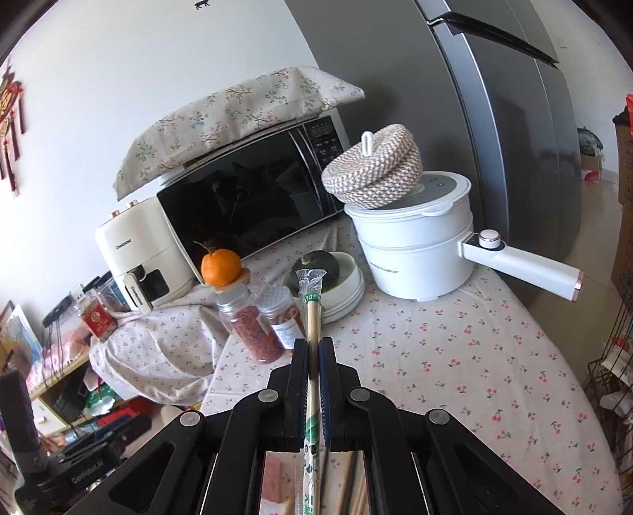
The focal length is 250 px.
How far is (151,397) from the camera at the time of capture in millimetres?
558

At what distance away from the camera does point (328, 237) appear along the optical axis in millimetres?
676

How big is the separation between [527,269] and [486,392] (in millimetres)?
169

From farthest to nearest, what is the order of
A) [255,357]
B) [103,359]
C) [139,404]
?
[139,404]
[103,359]
[255,357]

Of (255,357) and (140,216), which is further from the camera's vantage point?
(140,216)

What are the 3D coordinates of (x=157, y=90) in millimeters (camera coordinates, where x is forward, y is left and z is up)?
(628, 557, 612)

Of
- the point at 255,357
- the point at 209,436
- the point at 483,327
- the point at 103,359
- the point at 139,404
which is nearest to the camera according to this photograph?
the point at 209,436

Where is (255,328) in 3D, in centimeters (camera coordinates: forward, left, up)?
(39.6, 9.9, -11.5)

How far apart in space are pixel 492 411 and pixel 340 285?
0.31m

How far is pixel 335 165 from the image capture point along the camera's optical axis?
422 millimetres

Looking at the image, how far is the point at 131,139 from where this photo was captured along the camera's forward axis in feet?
2.14

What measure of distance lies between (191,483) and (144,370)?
0.74m

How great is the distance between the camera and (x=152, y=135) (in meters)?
0.41

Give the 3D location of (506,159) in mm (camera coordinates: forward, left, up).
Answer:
(366, -366, 201)

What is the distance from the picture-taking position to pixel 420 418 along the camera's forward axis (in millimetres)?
64

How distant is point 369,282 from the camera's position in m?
0.54

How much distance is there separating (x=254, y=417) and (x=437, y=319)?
1.259 feet

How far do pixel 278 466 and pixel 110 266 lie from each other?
65.5cm

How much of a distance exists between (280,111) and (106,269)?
32.26 inches

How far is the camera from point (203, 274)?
1.524 feet

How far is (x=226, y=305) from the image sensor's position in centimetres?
37.1

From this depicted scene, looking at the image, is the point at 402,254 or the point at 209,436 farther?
the point at 402,254

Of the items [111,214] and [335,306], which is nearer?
[335,306]
